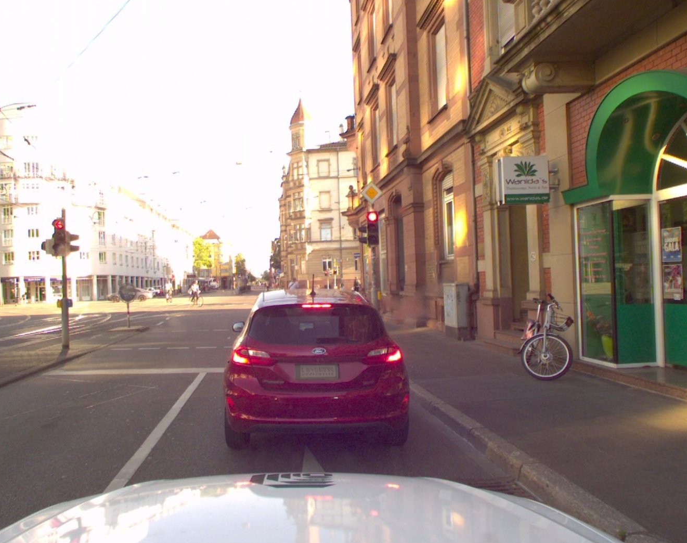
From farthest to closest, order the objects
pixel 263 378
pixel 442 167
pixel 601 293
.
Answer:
pixel 442 167
pixel 601 293
pixel 263 378

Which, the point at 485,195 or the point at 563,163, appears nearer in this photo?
the point at 563,163

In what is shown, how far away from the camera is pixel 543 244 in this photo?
8.92 m

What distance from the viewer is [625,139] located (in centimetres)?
691

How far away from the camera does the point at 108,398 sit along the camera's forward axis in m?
6.42

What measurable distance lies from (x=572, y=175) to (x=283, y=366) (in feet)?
18.7

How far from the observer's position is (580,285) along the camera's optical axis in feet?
25.8

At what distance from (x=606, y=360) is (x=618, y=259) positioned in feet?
4.91

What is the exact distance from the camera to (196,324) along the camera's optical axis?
18.2 metres

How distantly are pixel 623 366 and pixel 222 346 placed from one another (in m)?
8.35

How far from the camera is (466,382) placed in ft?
23.6

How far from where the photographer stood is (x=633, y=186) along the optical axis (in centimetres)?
717

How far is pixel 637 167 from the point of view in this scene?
7.15 metres

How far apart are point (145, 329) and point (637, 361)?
13881 millimetres

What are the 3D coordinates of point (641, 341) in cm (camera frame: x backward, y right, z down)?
(-719, 386, 92)

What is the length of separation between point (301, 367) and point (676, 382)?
5.10 meters

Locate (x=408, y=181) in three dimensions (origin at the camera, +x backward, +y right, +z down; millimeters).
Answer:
(-15217, 1767, -2585)

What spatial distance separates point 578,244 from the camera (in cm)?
787

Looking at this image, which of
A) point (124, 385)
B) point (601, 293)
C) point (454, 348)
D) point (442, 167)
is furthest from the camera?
point (442, 167)

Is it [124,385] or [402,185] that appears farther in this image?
[402,185]

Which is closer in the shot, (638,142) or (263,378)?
(263,378)

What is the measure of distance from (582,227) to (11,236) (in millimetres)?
67590

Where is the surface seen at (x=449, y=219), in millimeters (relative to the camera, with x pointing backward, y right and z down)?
(-14149, 2741, -1366)
